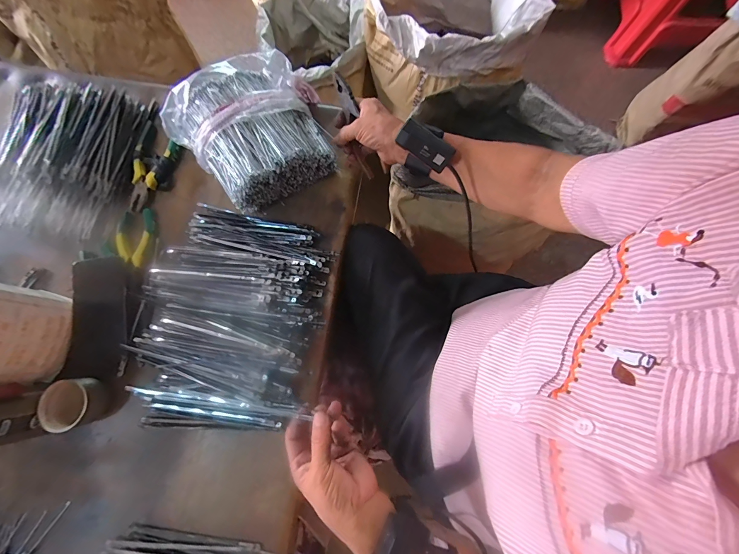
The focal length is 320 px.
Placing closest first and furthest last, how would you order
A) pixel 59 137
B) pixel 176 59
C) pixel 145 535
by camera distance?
pixel 145 535 < pixel 59 137 < pixel 176 59

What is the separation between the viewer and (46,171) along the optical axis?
475 mm

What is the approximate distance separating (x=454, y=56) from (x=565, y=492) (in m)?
0.752

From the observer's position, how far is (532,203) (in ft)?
1.265

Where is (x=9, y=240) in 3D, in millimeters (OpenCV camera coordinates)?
(-577, -59, 513)

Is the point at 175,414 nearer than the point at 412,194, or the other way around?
the point at 175,414

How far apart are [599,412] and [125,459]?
1.842ft

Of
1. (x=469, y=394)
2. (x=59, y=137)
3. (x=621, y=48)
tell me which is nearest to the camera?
(x=469, y=394)

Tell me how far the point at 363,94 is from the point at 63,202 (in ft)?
2.385

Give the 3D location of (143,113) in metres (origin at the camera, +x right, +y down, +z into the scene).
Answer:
(-0.388, -0.280, 0.548)

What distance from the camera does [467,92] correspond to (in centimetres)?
67.7

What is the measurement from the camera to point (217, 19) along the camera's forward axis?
1449mm

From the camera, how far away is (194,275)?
0.457m

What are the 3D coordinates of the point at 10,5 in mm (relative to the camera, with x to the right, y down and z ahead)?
(-842, -636, 749)

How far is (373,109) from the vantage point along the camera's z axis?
1.457ft

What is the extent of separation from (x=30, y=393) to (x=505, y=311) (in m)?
0.631

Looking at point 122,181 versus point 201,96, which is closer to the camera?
point 201,96

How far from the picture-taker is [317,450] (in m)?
0.323

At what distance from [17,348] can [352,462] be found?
1.426ft

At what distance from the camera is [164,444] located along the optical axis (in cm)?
43.8

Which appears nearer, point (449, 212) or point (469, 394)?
point (469, 394)

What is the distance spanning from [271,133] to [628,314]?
1.491 ft

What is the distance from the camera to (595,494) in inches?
7.41
